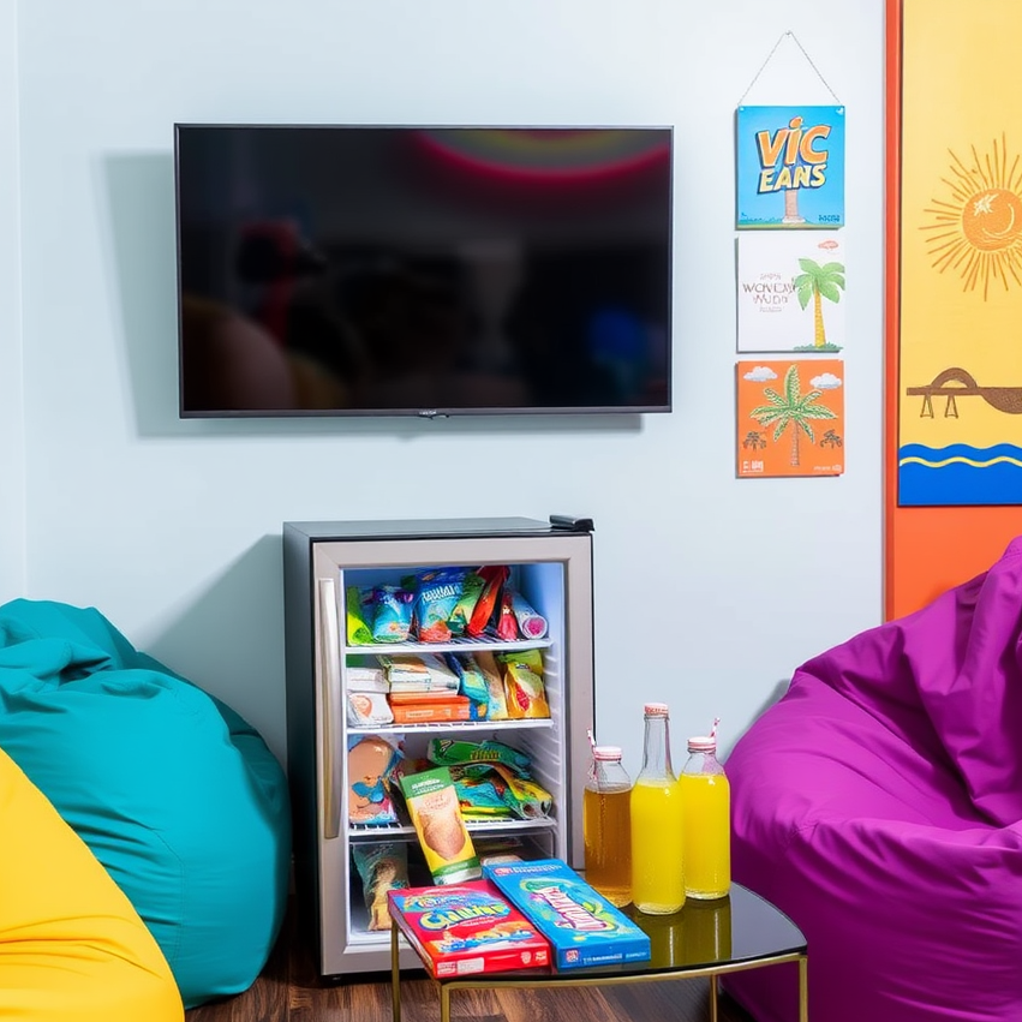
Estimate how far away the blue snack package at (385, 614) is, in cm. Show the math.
Edges: (388, 584), (388, 644)
Real size ~ 13.0 cm
Size in the image = 644 - 584 = 60 px
Focal length ~ 1380 px
Distance = focal length * real size / size in the image = 1380 * 13.0 / 60 = 299.0 cm
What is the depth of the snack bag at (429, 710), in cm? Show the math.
Edges: (391, 709), (471, 708)
Real size ~ 17.1 cm
Size in the image = sqrt((471 - 391)**2 + (709 - 708)**2) = 80 px
Distance = focal length * real size / size in the image = 1380 * 17.1 / 80 = 295.0 cm
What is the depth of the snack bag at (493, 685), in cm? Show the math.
Edges: (485, 650), (499, 720)
Real size ~ 15.8 cm
Size in the image = sqrt((499 - 485)**2 + (720 - 650)**2) = 71 px
Distance = focal length * real size / size in the image = 1380 * 15.8 / 71 = 307.1 cm
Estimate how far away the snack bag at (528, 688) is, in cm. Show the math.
Edges: (520, 651), (529, 719)
Real size ~ 14.9 cm
Size in the image = sqrt((529 - 520)**2 + (719 - 651)**2) = 69 px
Distance = focal length * real size / size in the image = 1380 * 14.9 / 69 = 298.0 cm
